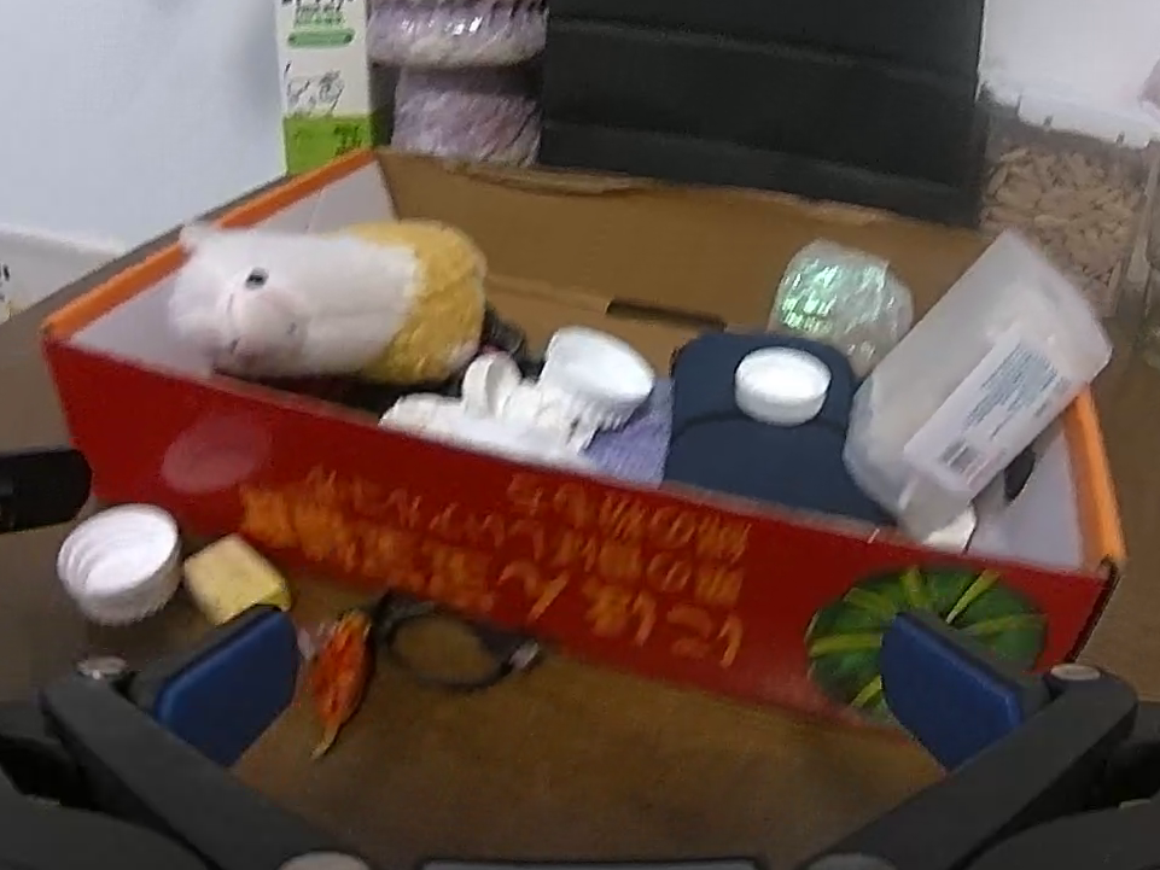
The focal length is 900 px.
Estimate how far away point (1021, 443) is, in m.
0.248
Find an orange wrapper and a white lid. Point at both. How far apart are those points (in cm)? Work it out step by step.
Orange wrapper: at (338, 671), depth ≈ 22.7 cm
White lid: at (781, 383), depth ≈ 29.0 cm
Offset across the image ≈ 15.2 cm
Depth offset = 29.0 - 22.7 = 6.3 cm
Total distance = √(offset across the image² + depth offset²) = √(15.2² + 6.3²) = 16.5 cm
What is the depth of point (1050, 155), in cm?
43.6
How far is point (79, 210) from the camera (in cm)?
92.1
